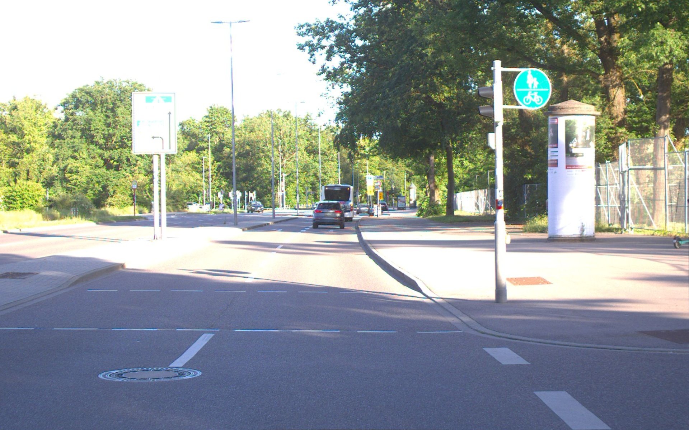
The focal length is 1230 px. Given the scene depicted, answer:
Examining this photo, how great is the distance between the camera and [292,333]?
14098mm

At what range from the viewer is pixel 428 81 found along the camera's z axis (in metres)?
68.4

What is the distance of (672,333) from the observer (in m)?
13.3

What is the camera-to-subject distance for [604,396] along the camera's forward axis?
9.12 metres

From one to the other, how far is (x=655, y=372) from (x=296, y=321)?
20.1 ft

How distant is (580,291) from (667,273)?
3467 millimetres

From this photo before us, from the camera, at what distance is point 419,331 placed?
14505mm

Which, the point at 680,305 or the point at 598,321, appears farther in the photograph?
the point at 680,305

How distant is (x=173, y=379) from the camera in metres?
10.3

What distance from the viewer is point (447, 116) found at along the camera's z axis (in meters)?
73.8

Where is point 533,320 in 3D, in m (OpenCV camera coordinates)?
(2.38, 1.36, 15.31)

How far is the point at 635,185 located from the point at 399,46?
26.0 m

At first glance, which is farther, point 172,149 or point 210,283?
point 172,149

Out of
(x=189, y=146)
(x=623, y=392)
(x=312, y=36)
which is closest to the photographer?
(x=623, y=392)

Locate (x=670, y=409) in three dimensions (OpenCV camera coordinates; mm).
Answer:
(2312, 1394, 8670)

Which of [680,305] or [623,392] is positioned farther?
[680,305]

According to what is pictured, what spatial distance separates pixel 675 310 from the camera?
15762 millimetres

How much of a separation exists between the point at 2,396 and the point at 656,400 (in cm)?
496

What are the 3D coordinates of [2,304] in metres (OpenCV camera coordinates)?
(-4.82, 1.33, 17.44)

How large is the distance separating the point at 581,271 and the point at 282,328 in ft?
33.2

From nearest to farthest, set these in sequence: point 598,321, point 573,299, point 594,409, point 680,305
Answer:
point 594,409, point 598,321, point 680,305, point 573,299

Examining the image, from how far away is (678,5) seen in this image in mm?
41340

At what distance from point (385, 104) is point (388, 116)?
1.19m
